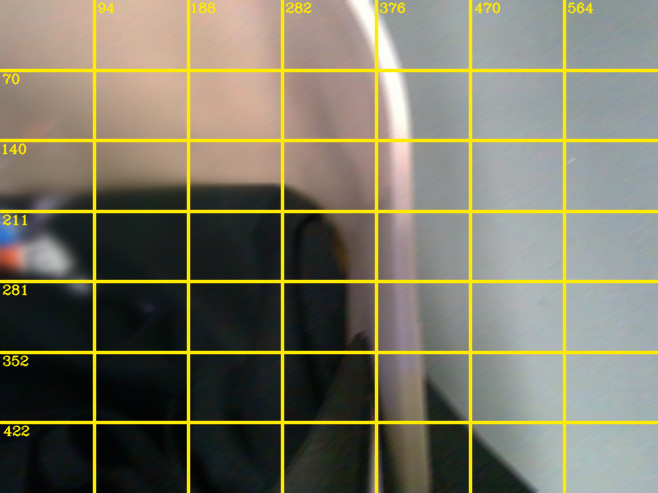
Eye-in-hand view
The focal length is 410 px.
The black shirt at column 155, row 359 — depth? 211 mm or so.
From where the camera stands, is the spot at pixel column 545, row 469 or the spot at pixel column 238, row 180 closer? That's the spot at pixel column 238, row 180.
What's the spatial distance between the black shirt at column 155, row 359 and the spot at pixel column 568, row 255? Roughly 328 mm in a straight line.
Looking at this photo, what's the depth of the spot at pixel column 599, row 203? About 361 mm.
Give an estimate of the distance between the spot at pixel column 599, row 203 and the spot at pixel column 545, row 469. Straight line: 228 mm.
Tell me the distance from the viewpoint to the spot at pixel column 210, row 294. Close to 194 mm.
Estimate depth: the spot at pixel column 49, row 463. 189 mm.
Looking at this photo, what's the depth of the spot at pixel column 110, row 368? Somewhere near 213 mm.
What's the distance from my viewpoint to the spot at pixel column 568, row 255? 347 mm, roughly.
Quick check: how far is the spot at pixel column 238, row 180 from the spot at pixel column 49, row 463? The distance is about 159 mm.
